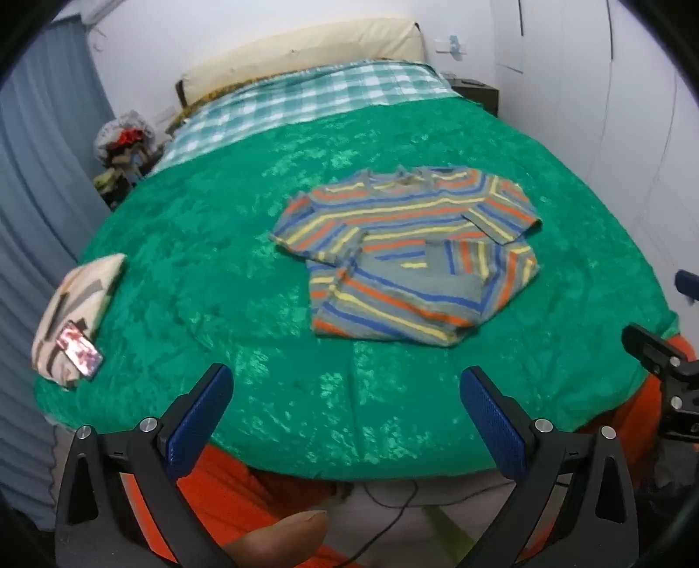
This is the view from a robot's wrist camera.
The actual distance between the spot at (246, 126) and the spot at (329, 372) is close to 136.7 cm.
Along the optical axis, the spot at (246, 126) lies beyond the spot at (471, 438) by 92.3 cm.
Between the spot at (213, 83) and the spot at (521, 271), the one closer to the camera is the spot at (521, 271).
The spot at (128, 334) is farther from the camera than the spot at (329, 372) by 9.2 cm.
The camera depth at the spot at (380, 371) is 30.4 cm.
